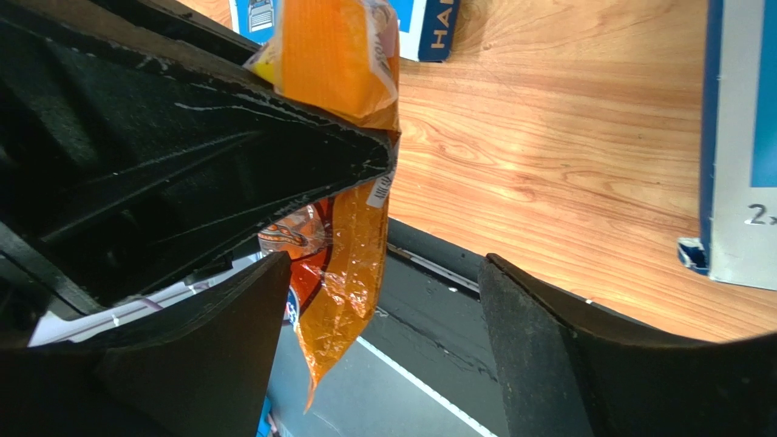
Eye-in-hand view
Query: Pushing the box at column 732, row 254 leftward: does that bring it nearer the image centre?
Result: yes
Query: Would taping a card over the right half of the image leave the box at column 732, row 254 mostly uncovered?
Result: no
